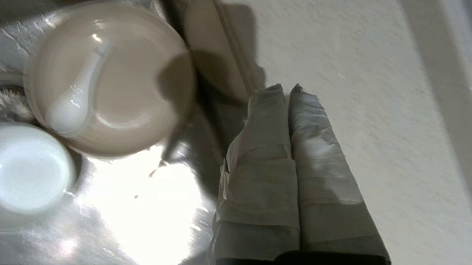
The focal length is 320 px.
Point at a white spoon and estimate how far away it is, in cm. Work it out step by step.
Position in the image: (68, 110)
Edges: (56, 132), (110, 53)
Span in pixels = sqrt((110 - 56)**2 + (132 - 53)**2) = 96 px
Actual span ~ 12.3 cm
Depth = focal length * actual span / span in pixels = 320 * 12.3 / 96 = 41.0 cm
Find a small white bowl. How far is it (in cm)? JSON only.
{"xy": [9, 175], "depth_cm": 38.8}
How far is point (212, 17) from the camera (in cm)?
28.0
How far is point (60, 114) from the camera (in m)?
0.404
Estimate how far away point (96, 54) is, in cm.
42.3
